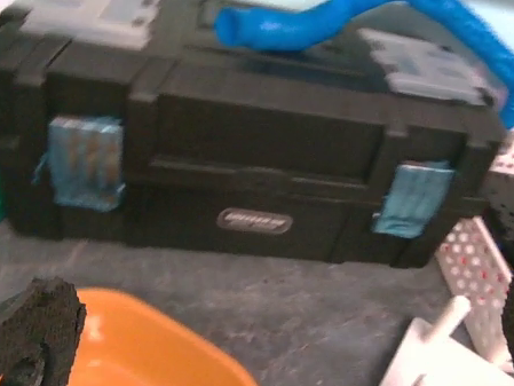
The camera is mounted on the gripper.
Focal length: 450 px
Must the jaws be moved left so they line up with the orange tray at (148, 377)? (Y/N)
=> Y
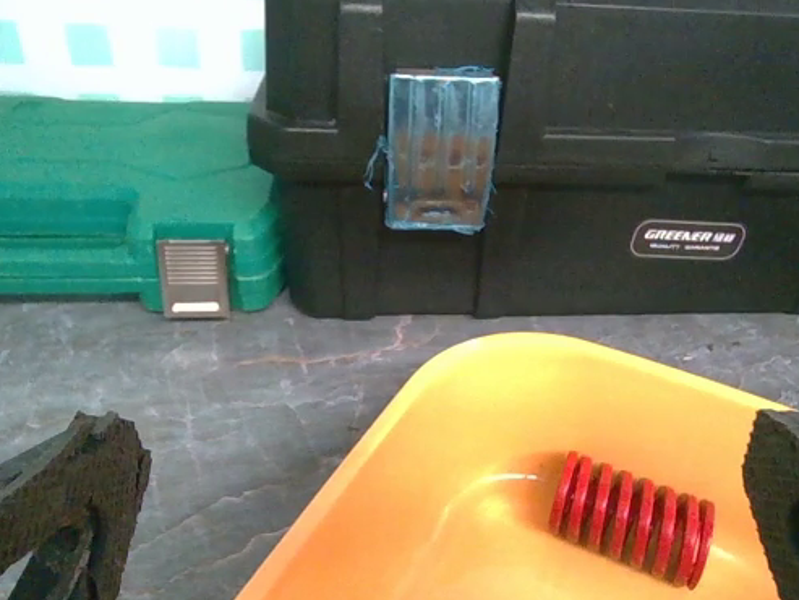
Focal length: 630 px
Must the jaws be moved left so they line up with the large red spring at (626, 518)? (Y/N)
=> N
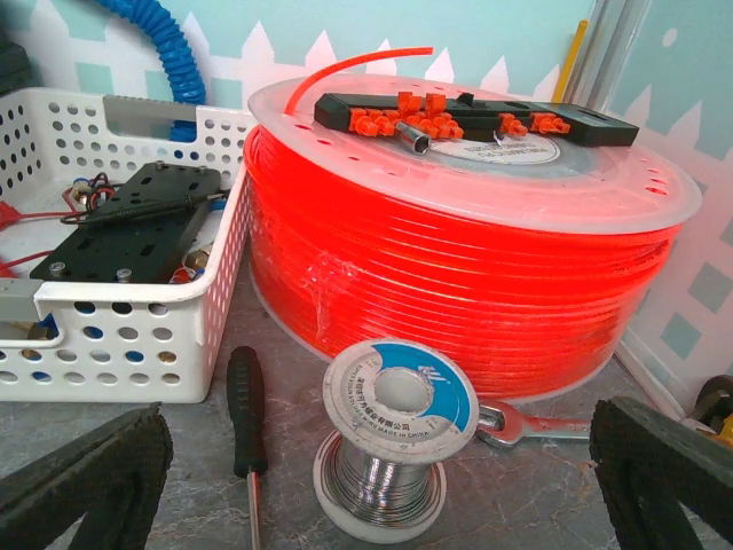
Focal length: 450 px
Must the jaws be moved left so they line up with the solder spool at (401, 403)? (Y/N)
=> N
